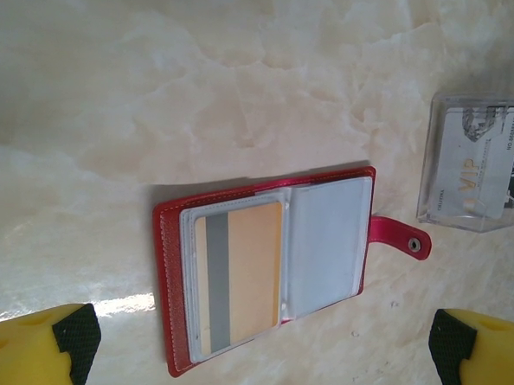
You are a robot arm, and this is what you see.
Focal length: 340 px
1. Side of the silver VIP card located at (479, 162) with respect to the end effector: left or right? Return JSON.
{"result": "right"}
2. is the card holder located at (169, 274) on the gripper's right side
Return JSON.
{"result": false}
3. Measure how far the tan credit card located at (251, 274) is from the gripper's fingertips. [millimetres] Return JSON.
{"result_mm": 107}
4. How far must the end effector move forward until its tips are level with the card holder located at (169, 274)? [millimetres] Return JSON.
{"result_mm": 69}
